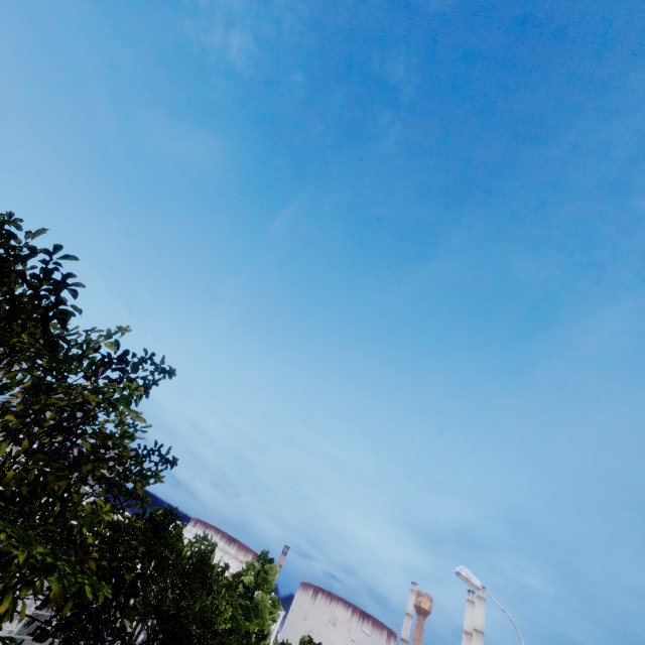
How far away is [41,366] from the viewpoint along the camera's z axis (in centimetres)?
291

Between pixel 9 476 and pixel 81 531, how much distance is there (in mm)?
991

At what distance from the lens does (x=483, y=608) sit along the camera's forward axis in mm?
73875

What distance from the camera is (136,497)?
245 inches

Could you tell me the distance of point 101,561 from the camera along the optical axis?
404 cm

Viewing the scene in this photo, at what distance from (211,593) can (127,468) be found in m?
11.0

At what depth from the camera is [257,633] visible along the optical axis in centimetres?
3219

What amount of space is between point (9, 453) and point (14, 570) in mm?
1088

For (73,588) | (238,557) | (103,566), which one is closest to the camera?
(73,588)

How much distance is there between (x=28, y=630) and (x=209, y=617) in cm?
1905

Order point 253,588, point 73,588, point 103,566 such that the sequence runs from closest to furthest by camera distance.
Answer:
point 73,588 < point 103,566 < point 253,588

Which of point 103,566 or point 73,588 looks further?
point 103,566

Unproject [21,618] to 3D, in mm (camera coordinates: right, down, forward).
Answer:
(-3549, 3490, 3805)

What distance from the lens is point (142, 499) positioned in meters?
6.25

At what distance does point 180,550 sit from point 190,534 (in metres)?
62.4

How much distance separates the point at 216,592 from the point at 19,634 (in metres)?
9.63

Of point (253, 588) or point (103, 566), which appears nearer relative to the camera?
point (103, 566)

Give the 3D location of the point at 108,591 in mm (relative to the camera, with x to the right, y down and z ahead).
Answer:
(-2052, 2573, 3090)

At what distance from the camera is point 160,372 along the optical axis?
661cm

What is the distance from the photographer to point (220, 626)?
11891 mm

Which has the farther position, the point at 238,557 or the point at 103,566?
the point at 238,557

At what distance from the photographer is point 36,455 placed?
319 cm

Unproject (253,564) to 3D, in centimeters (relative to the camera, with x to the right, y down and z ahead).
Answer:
(-554, 1943, 2586)
